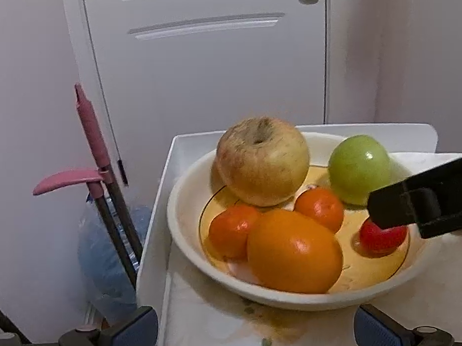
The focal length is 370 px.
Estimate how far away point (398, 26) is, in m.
0.95
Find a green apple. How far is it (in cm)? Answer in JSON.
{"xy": [359, 168], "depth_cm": 27.8}
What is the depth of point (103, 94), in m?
1.15
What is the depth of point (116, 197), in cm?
50.4
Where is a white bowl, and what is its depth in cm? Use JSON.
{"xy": [193, 191], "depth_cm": 29.5}
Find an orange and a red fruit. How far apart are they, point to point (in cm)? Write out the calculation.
Orange: at (292, 254), depth ~ 20.0 cm
Red fruit: at (375, 240), depth ~ 24.8 cm
Gap in the image plane ~ 6.3 cm
Depth gap = 24.8 - 20.0 = 4.8 cm
Total distance = sqrt(gap in the image plane**2 + depth gap**2) = sqrt(6.3**2 + 4.8**2) = 7.9 cm
